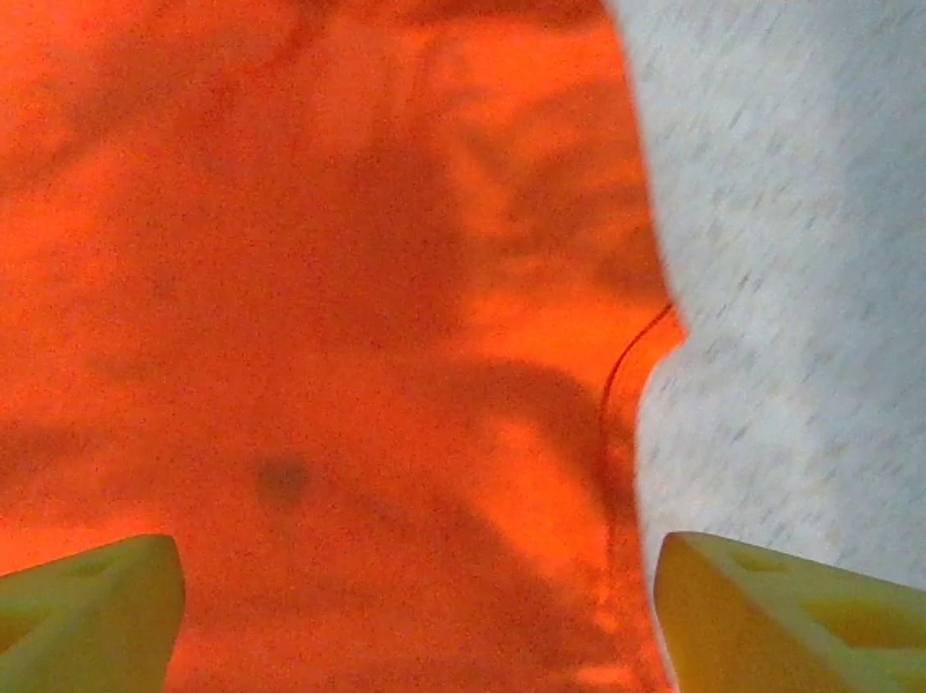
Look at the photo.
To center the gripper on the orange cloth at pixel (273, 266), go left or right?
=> left
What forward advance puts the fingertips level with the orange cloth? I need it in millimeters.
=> 180
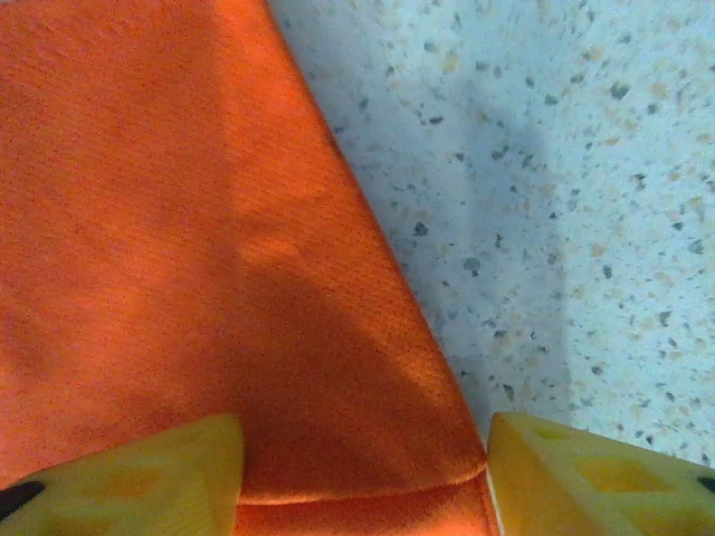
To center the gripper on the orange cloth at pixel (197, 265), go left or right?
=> left
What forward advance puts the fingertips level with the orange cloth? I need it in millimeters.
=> 22
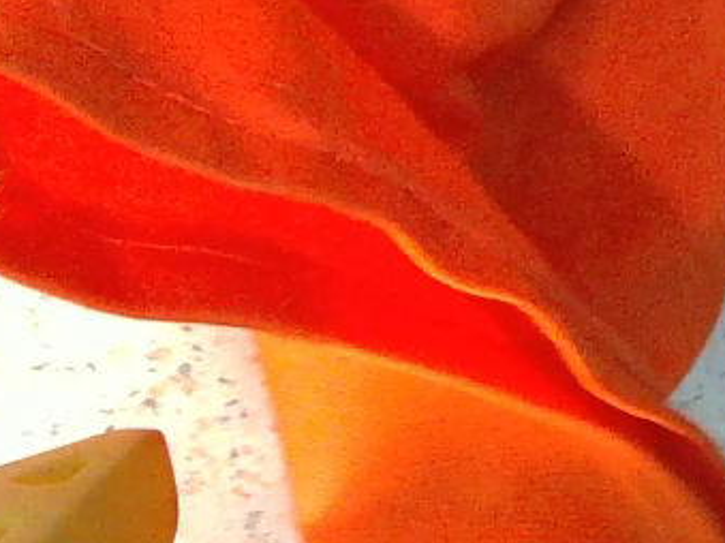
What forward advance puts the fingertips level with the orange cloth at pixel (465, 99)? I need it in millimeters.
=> 86
